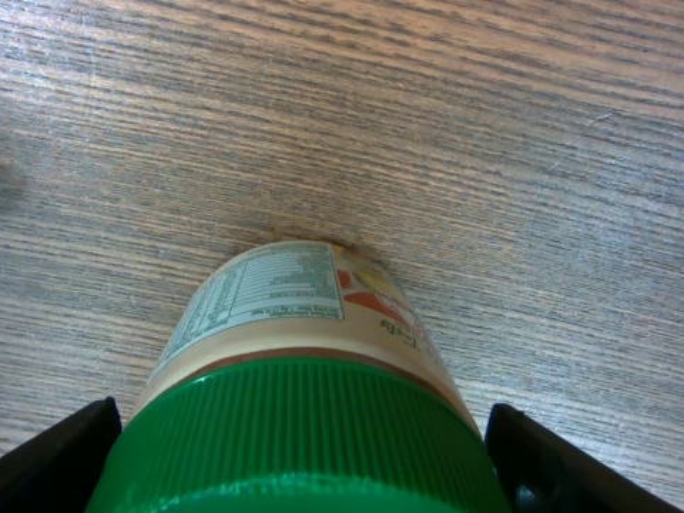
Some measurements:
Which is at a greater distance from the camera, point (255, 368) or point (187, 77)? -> Point (187, 77).
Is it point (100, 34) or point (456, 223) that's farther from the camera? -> Point (456, 223).
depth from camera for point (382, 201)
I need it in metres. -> 0.124 meters.
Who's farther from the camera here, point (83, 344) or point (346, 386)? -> Point (83, 344).
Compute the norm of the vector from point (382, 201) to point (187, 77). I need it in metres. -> 0.058 meters.
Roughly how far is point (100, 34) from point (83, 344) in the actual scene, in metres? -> 0.085 meters.
